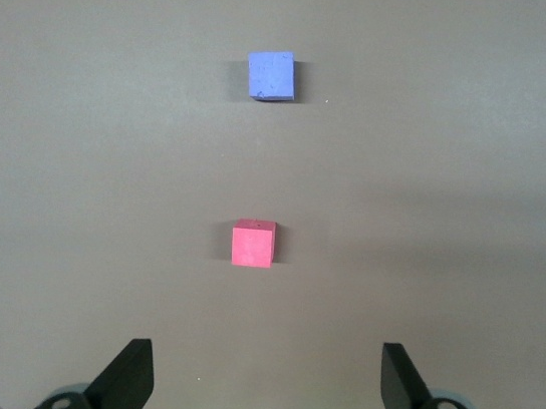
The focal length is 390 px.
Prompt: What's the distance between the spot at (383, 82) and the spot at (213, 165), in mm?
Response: 294mm

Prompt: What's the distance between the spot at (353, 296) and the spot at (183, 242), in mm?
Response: 301mm

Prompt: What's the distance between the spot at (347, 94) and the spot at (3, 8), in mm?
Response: 535mm

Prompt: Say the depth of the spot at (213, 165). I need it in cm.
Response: 63.0cm

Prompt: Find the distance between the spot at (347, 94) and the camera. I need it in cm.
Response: 59.5cm

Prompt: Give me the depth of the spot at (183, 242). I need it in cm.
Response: 65.6cm

